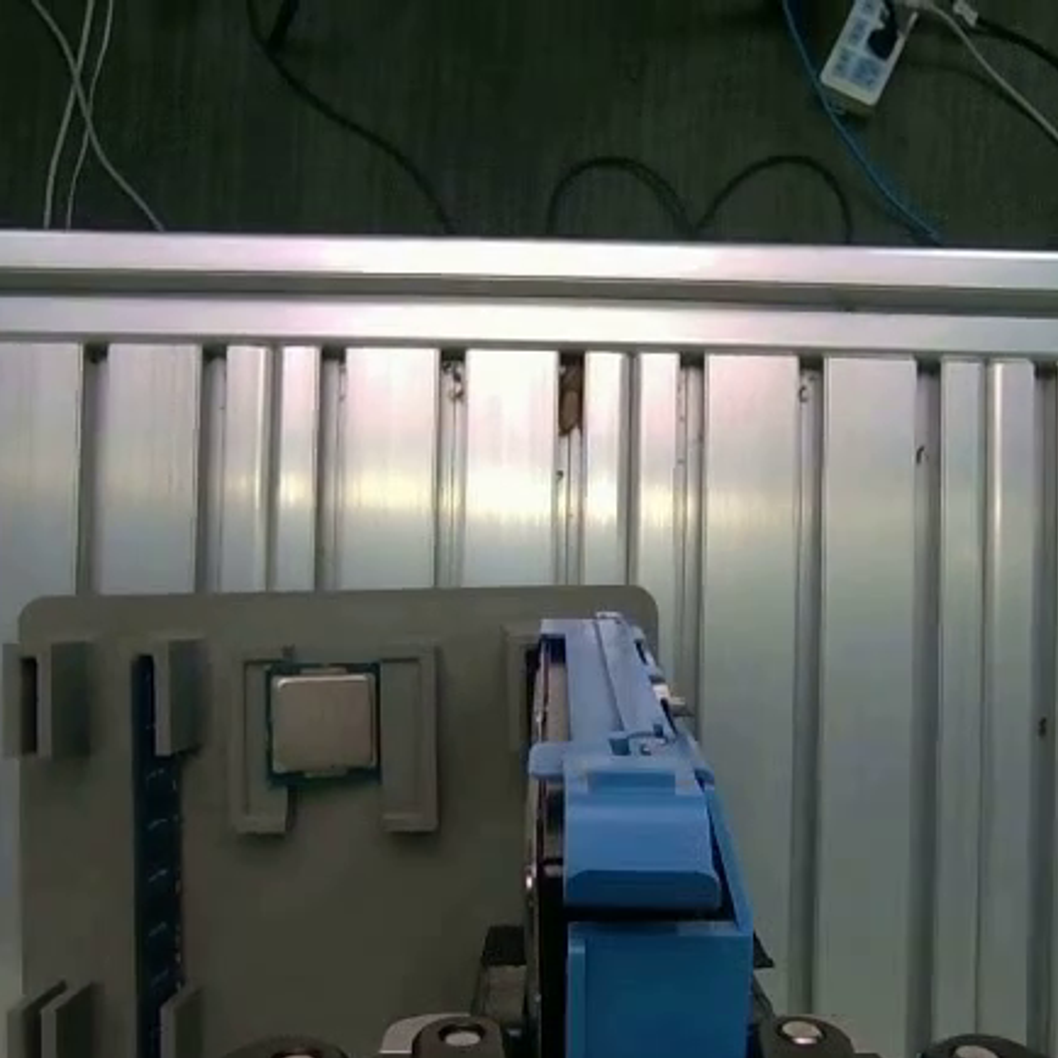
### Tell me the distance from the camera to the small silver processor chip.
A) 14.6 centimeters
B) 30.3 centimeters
B) 30.3 centimeters

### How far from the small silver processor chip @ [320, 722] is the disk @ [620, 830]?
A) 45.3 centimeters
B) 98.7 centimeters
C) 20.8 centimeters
C) 20.8 centimeters

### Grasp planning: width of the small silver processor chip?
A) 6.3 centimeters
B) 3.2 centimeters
B) 3.2 centimeters

